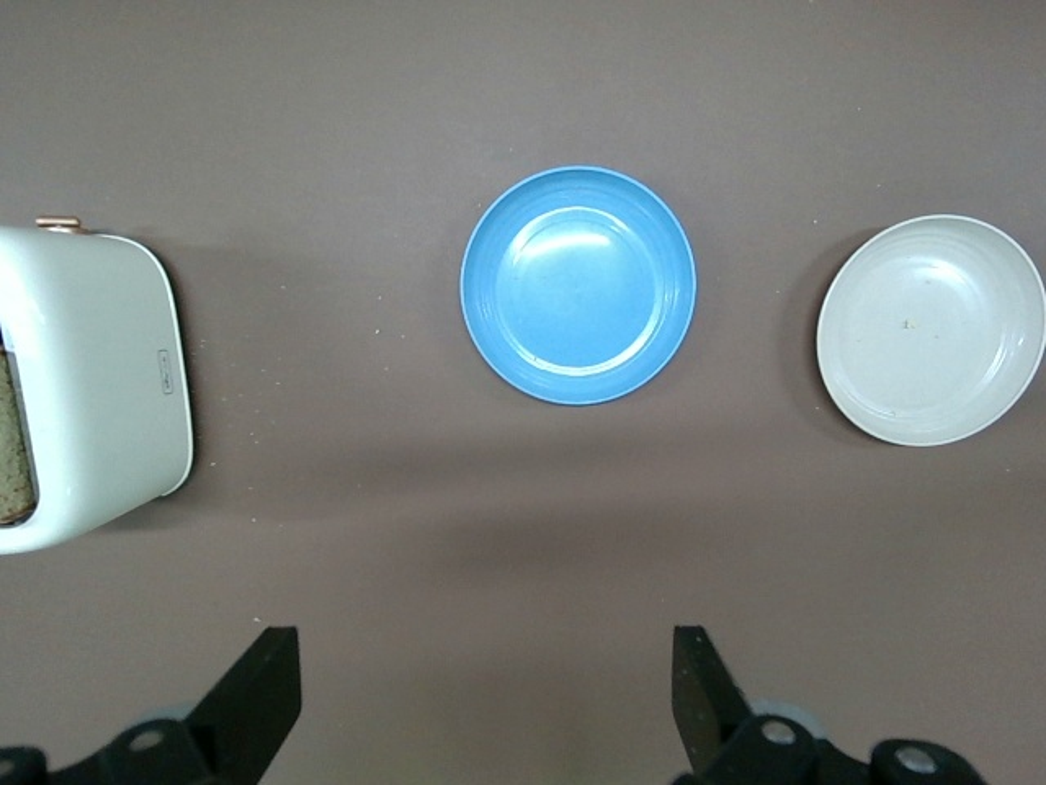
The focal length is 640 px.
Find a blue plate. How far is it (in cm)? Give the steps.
Position in the image: (579, 273)
Opposite edges: (494, 369), (662, 201)
Apparent span = √((662 − 494)² + (369 − 201)²) = 238 px
Physical span ≈ 19.8 cm
Distance from the camera = focal length × physical span ÷ apparent span = 640 × 19.8 ÷ 238 = 53.2 cm
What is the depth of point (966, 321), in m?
0.545
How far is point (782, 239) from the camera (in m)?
0.547
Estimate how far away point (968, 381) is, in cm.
55.0
